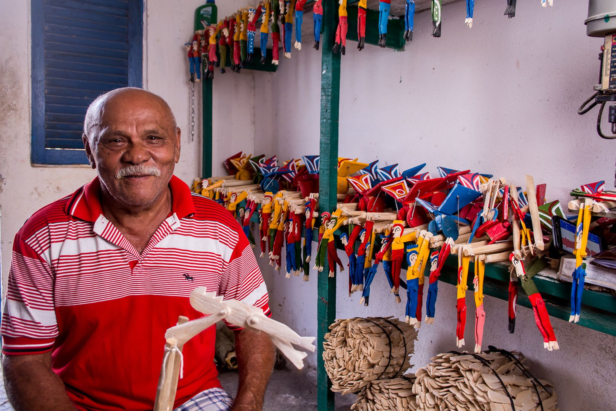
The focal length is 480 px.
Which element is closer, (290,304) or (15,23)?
(15,23)

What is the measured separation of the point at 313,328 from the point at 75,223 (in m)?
2.51

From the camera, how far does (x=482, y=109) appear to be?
241cm

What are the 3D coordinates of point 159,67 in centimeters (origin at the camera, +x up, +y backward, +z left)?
(110, -385, 118)

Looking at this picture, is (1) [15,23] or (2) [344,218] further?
(1) [15,23]

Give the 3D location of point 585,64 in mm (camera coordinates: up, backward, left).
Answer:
(575, -1969, -1127)

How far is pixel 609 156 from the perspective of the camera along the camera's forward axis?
191 cm

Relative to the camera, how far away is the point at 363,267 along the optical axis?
216cm

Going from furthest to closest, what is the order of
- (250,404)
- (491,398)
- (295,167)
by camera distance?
(295,167) > (491,398) > (250,404)

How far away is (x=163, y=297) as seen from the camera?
1520mm

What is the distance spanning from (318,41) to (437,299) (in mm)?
1500

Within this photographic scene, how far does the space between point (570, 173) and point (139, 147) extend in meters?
1.73

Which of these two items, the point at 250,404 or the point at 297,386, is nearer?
the point at 250,404

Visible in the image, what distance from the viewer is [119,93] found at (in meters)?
1.55

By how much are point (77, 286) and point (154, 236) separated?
270 mm

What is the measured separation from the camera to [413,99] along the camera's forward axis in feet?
9.09

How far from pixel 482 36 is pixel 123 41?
2.67 meters

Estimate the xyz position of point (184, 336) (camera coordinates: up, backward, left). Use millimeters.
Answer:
(-262, -966, 246)

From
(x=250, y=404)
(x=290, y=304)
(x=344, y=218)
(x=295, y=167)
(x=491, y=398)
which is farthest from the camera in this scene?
(x=290, y=304)

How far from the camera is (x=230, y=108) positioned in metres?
4.18

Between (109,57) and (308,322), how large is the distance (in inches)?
100

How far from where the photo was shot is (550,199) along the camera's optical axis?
2154 millimetres

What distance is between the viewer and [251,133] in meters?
4.34
